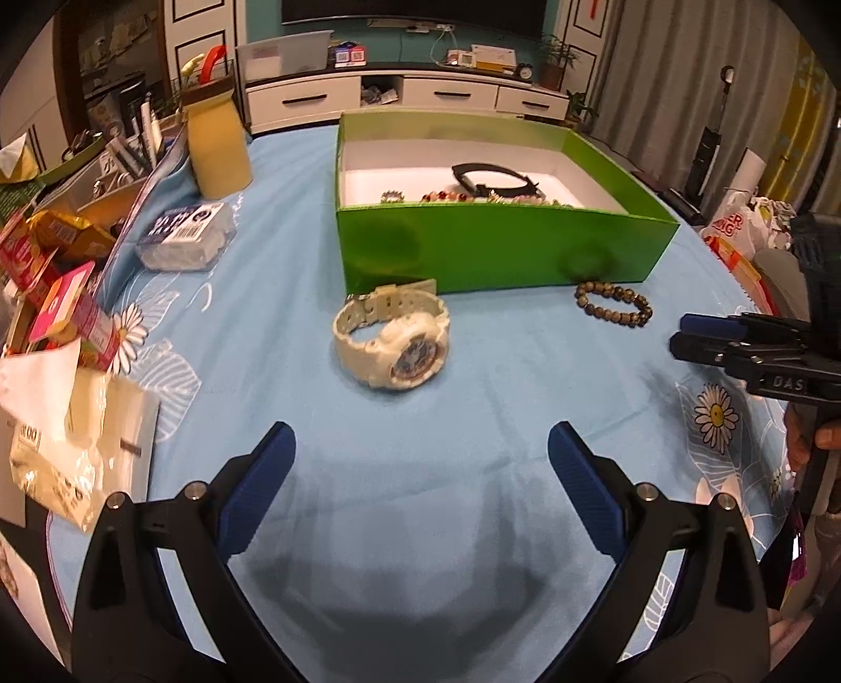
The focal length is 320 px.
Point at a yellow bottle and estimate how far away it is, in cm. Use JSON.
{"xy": [217, 145], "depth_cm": 25.2}
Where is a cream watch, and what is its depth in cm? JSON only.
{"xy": [410, 349], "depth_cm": 15.5}
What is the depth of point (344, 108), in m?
1.41
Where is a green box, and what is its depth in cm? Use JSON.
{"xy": [477, 245], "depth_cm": 19.2}
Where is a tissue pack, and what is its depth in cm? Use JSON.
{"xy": [188, 238], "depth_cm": 20.3}
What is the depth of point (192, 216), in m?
0.22
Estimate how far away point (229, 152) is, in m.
0.27
